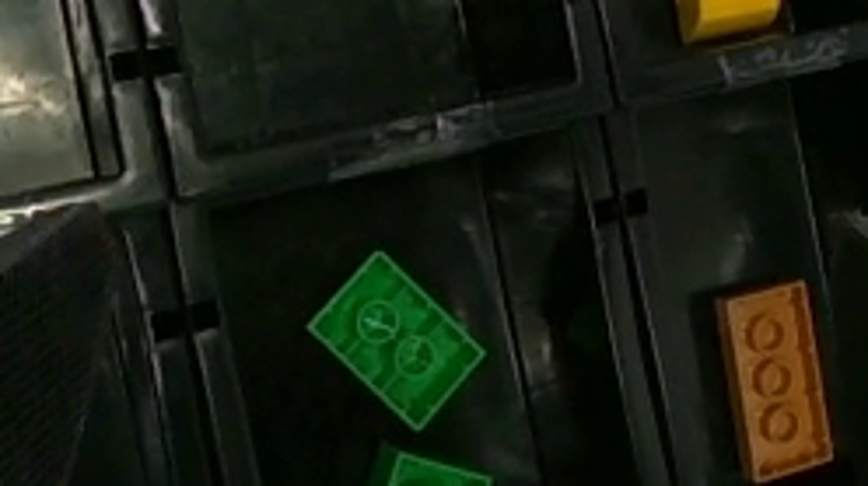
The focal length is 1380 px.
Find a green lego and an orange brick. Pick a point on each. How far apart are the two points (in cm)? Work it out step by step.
Green lego: pixel (404, 347), depth ≈ 40.7 cm
Orange brick: pixel (778, 393), depth ≈ 46.7 cm
Difference across the image ≈ 12.6 cm
Depth difference = 46.7 − 40.7 = 6.0 cm
Straight-line distance = √(difference across the image² + depth difference²) = √(12.6² + 6.0²) = 14.0 cm
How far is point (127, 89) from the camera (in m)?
0.33
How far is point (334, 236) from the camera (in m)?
0.42
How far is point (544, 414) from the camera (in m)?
0.44
